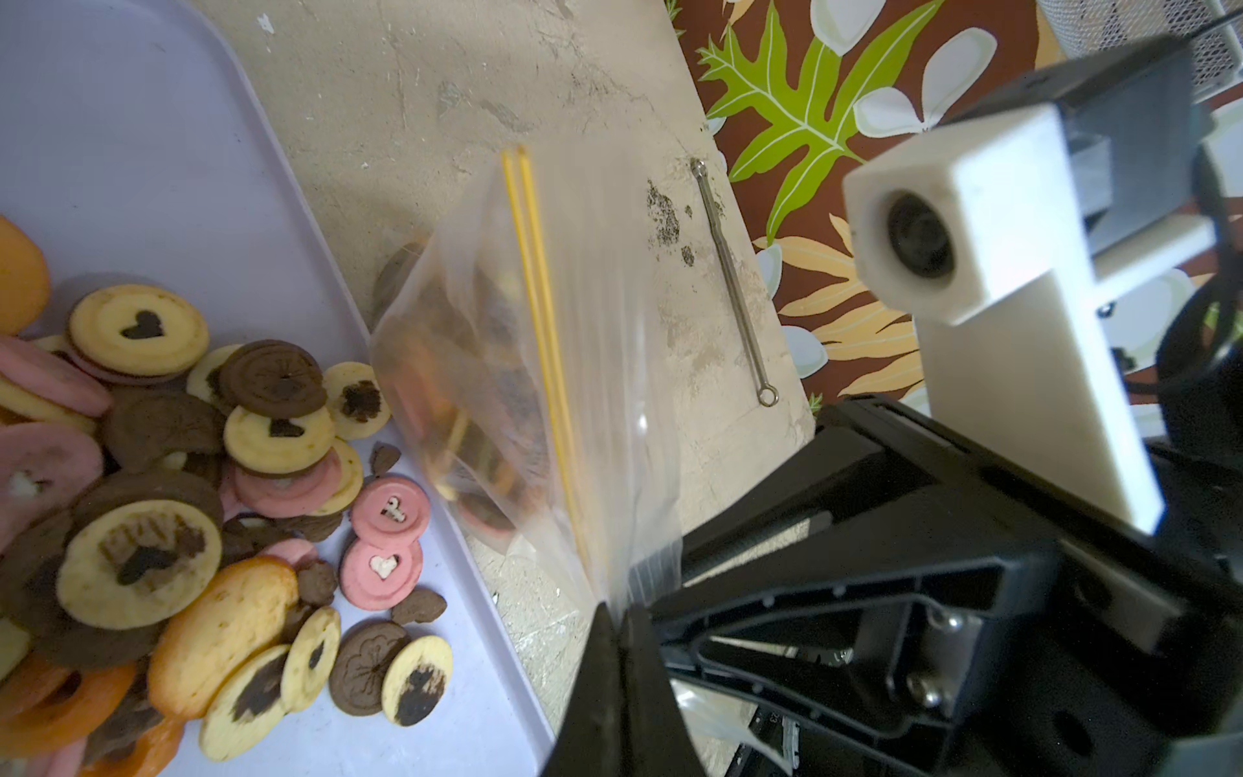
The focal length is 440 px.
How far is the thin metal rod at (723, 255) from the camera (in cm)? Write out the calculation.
True span ≈ 24.8 cm
Edges: (693, 160), (771, 406)
Span in the image = √((771 − 693)² + (406 − 160)²) = 258 px
Distance from the camera = focal length × true span / span in the image = 440 × 24.8 / 258 = 42.3 cm
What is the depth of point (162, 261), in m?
0.158
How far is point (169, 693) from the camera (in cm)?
12.0
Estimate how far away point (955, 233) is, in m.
0.078
